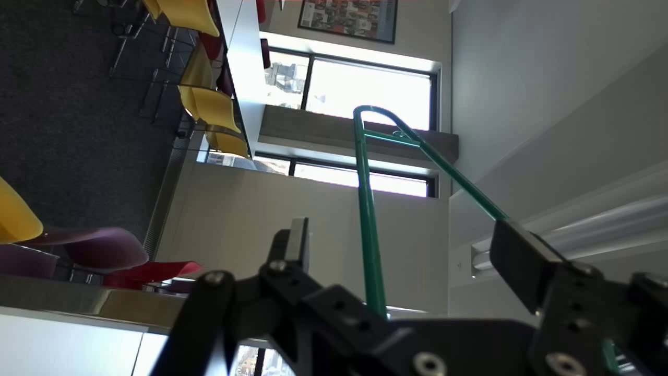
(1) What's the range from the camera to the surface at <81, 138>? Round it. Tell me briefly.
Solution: The depth of the surface at <81, 138> is 2.1 m.
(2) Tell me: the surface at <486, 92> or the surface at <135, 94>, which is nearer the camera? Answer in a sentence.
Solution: Between the surface at <486, 92> and the surface at <135, 94>, the one more in the foreground is the surface at <135, 94>.
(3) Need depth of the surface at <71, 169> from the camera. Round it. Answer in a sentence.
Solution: The range from the camera to the surface at <71, 169> is 2.0 m.
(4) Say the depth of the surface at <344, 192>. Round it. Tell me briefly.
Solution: The scene depth at the surface at <344, 192> is 3.7 m.
